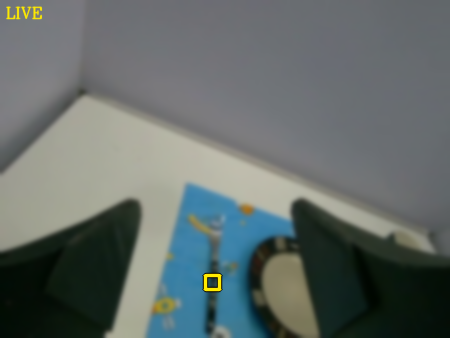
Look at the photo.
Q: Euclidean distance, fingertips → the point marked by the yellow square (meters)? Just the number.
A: 0.346
